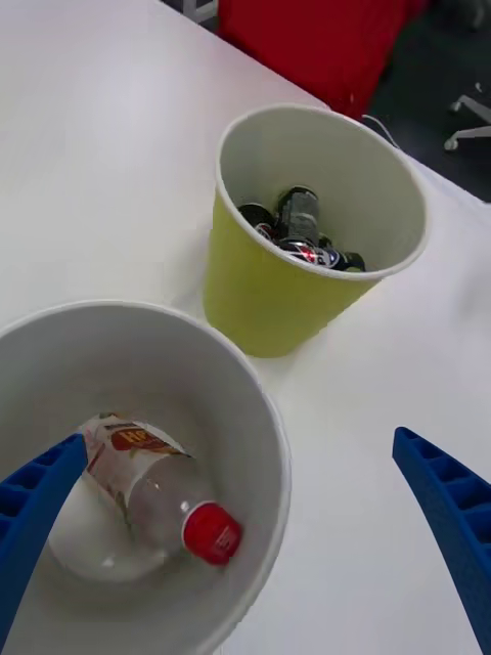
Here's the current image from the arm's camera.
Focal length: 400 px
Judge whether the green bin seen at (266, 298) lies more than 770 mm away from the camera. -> No.
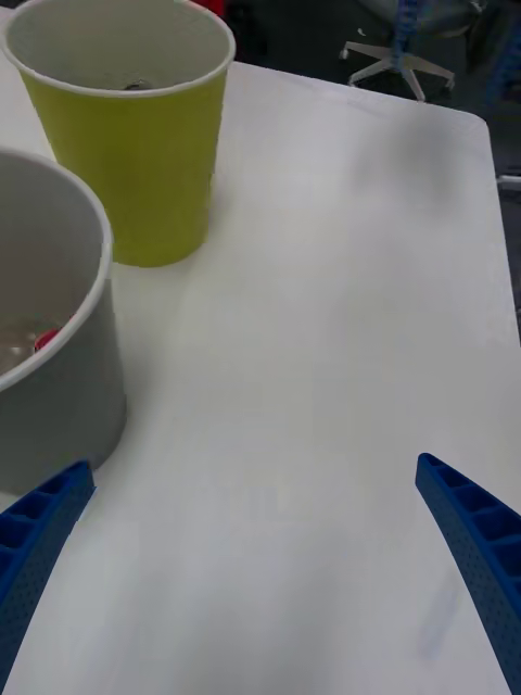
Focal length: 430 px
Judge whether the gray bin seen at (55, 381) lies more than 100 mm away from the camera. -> Yes.
